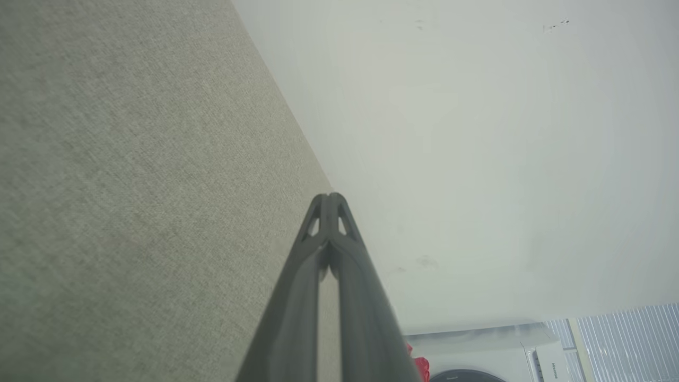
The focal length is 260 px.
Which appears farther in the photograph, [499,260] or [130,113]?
[499,260]

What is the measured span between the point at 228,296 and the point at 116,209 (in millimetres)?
95

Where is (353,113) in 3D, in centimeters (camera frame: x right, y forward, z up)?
(3.3, 62.5, 16.2)

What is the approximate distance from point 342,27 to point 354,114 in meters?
0.183

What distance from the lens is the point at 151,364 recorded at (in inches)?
5.30

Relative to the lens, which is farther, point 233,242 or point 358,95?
point 358,95

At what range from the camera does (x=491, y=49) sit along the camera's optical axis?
0.514 m

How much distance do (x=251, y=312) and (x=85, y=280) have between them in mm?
115

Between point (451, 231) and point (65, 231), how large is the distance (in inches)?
33.88

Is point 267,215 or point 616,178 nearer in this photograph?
point 267,215

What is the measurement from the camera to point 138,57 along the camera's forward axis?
170mm

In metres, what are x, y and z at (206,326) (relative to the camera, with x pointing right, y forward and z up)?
(-0.088, 0.168, -0.096)

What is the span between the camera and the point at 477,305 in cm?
104.0

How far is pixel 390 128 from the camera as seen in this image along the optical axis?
0.638 meters

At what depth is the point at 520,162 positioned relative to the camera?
650mm

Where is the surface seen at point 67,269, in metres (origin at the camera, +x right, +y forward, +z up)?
(-0.126, 0.113, -0.041)

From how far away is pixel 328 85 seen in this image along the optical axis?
1.945 ft

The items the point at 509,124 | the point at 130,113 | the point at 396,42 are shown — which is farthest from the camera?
the point at 509,124

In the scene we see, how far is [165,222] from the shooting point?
161 millimetres

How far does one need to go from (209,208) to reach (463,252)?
34.38 inches

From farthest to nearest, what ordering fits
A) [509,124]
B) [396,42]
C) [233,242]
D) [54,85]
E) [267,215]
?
[509,124] → [396,42] → [267,215] → [233,242] → [54,85]

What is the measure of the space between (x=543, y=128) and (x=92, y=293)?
2.548ft

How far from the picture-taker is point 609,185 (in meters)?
0.651
